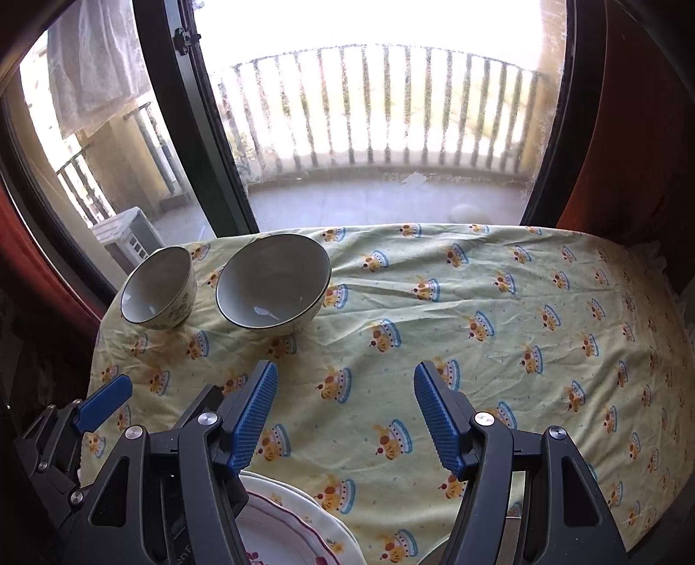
please estimate depth for the point at [415, 437]
Looks like 9.0 in.
Need the closer of the point at [536, 364] and the point at [412, 467] to the camera.
The nearer one is the point at [412, 467].
If I'm looking through this camera, how far away is the point at [547, 202]?
Roughly 19.1 in.
in the picture how much farther away the point at [216, 250] is than the point at [510, 288]
Something like 3.4 in.
From where this photo was taken, how far away is the point at [213, 133]?
The depth is 16.2 in.
